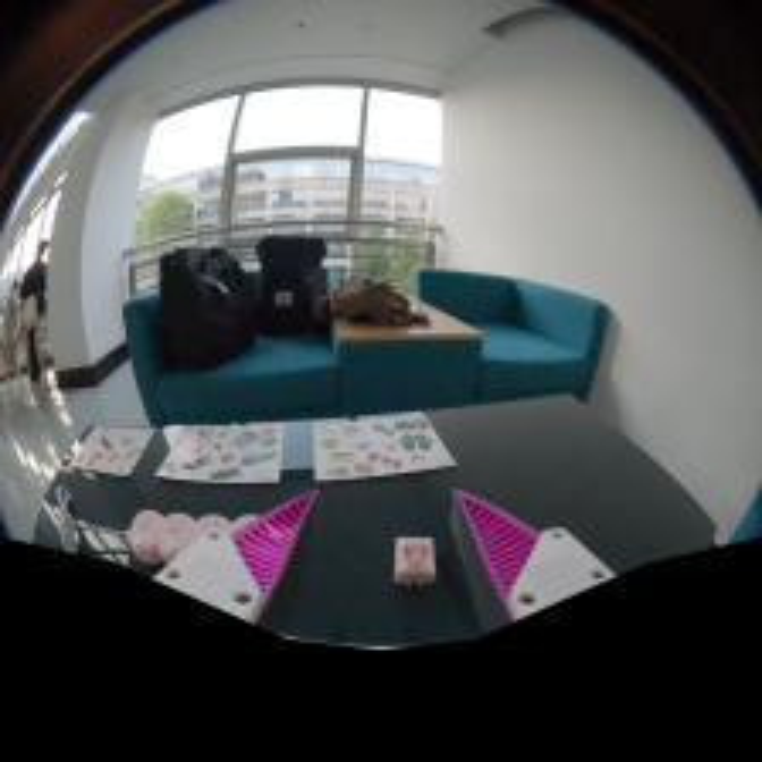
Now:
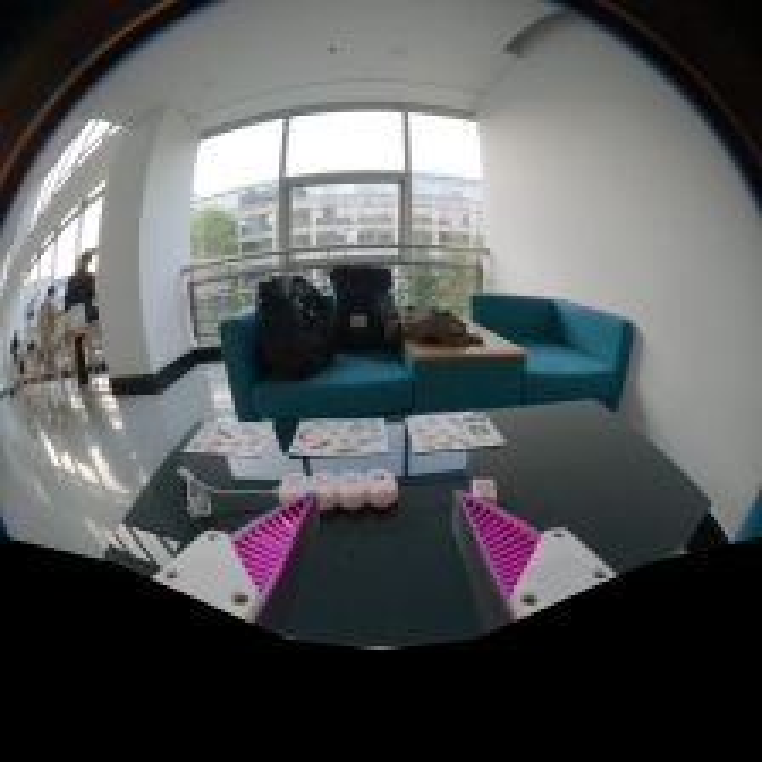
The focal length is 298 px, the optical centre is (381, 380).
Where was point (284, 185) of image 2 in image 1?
[230, 161]
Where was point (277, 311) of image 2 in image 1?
[181, 287]
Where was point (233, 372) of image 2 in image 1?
[136, 362]
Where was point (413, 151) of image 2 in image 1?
[368, 126]
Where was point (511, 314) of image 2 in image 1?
[465, 293]
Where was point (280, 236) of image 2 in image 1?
[223, 212]
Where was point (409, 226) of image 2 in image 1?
[360, 203]
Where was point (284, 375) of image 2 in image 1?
[190, 365]
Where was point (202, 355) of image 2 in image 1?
hidden
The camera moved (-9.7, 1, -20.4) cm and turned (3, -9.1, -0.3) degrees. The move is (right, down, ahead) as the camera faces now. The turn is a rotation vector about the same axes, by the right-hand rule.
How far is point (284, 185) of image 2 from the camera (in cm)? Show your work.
Same point in image 1: (230, 161)
Lens distortion: too large to triangulate
Depth ≈ 257.9 cm
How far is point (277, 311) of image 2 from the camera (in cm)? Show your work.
Same point in image 1: (181, 287)
Lens distortion: too large to triangulate
Depth ≈ 97.7 cm
